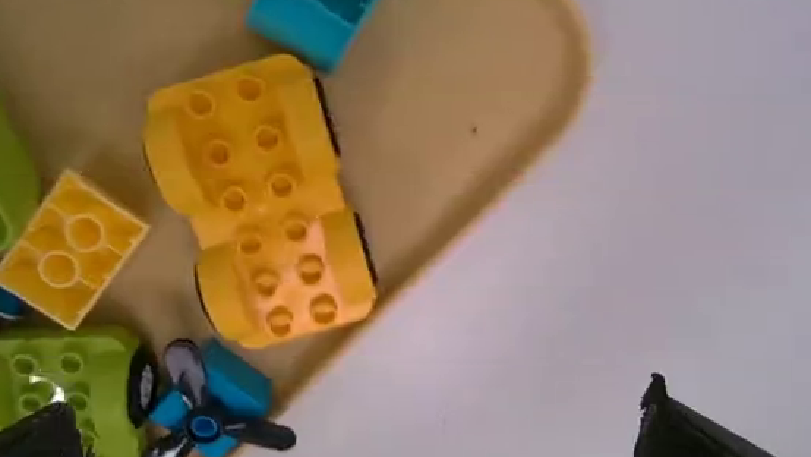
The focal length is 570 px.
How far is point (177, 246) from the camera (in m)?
0.22
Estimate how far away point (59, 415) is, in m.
0.09
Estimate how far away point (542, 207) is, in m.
0.22
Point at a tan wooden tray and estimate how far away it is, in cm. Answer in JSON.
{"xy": [578, 59], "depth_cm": 20.3}
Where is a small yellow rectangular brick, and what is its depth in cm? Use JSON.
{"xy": [72, 252], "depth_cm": 19.2}
